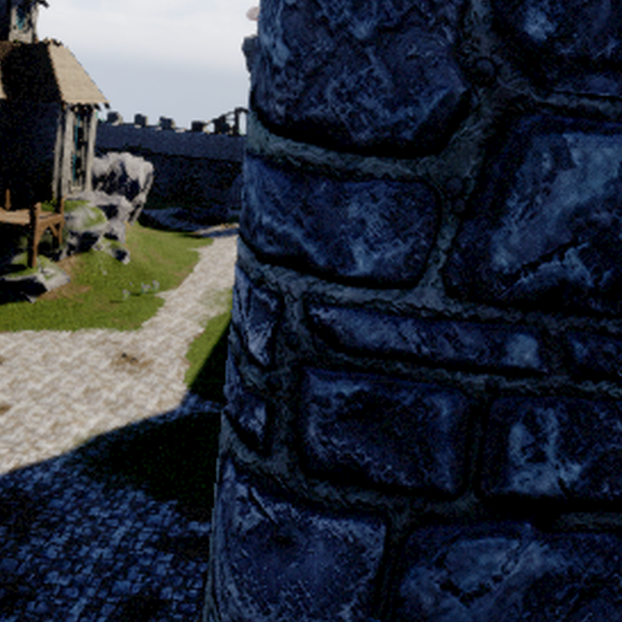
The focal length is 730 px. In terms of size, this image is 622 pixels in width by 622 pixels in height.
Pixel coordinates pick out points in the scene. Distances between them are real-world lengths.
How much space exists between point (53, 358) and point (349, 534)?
3066 centimetres

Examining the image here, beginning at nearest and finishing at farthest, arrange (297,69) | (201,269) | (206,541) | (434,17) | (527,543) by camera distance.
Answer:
(434,17) → (297,69) → (527,543) → (206,541) → (201,269)

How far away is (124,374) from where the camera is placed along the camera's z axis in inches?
1198

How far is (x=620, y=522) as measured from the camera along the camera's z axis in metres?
2.40

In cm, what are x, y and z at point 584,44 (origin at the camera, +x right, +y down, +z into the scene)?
(80, -78, 199)

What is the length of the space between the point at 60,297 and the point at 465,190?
3779 cm

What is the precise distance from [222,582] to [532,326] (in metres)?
1.39

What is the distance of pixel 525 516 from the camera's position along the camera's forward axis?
242cm

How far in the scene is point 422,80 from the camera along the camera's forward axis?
2053mm

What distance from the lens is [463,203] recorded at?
7.05 ft

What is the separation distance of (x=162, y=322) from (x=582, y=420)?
1399 inches

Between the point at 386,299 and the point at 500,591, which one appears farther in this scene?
the point at 500,591

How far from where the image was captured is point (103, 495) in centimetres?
2302

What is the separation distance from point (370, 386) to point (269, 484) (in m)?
0.48

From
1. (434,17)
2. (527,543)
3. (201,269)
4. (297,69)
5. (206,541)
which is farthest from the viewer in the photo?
(201,269)

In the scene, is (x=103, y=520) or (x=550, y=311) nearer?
(x=550, y=311)

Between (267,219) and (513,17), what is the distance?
3.21 feet

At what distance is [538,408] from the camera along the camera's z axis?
2.32 meters

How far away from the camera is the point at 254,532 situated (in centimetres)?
259

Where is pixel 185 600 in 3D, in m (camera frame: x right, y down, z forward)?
(-2.90, 6.53, 19.30)

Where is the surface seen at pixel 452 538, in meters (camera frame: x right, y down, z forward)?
(0.44, 0.67, 2.45)

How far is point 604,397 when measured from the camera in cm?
229

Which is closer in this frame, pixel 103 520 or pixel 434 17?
pixel 434 17
